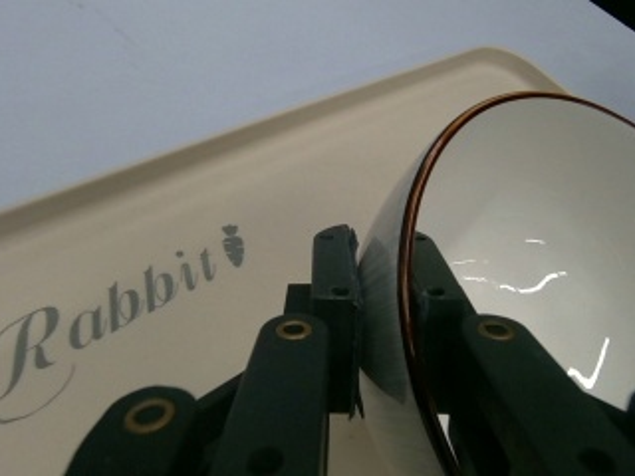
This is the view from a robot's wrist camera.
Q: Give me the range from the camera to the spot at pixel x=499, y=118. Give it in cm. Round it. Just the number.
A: 10
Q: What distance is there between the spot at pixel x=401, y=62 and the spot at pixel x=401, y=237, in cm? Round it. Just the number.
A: 24
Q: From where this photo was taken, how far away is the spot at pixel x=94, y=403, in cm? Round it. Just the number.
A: 14
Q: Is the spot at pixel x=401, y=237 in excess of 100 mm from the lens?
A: no
